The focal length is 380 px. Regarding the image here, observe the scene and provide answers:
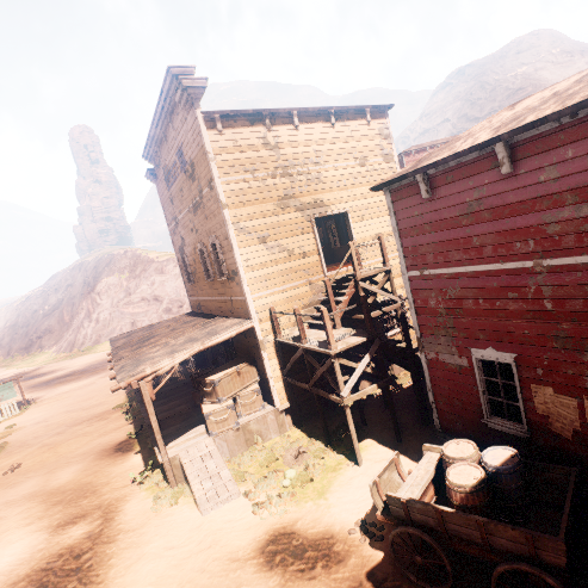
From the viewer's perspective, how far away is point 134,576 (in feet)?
29.1

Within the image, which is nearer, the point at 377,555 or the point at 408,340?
the point at 377,555

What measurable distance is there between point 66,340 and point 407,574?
60.7 m

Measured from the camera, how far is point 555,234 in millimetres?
5609

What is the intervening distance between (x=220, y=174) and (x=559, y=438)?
1155 centimetres

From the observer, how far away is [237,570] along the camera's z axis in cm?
813

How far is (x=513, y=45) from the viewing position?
75082 millimetres

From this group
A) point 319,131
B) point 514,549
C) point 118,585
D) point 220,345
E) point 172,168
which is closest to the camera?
point 514,549

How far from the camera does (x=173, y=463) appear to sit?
12.1m

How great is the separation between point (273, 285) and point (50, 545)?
9.62m

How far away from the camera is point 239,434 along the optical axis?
12965mm

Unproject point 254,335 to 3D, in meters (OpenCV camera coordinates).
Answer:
(-1.34, 1.45, 13.54)

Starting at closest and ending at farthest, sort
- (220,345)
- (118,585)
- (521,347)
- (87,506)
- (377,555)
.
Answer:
(521,347)
(377,555)
(118,585)
(87,506)
(220,345)

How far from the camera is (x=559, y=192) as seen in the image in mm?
5405

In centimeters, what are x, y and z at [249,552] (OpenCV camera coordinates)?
(-95, 568, 855)

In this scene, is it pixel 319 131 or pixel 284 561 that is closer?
pixel 284 561

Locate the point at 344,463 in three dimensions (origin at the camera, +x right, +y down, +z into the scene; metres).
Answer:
(1.45, 4.82, 10.85)

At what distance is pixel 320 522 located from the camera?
8.80 meters

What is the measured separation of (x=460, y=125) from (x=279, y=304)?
75.1 meters

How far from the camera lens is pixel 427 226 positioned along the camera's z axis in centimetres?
784

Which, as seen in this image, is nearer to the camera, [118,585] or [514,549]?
[514,549]

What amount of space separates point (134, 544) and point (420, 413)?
8.49 meters

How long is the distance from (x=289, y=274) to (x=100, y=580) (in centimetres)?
960
